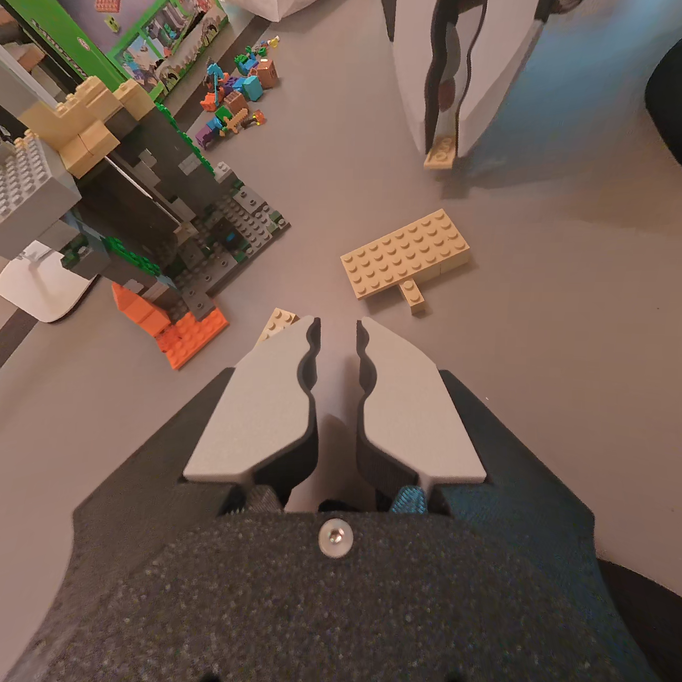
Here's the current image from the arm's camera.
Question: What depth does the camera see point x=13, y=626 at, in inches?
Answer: 6.4 in

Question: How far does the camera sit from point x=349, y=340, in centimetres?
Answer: 16.6 cm

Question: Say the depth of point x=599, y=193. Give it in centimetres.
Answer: 15.2 cm

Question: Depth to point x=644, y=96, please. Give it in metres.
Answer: 0.165 m

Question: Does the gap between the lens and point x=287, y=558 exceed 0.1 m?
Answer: no

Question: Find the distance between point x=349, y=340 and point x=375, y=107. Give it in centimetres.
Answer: 20.7 cm

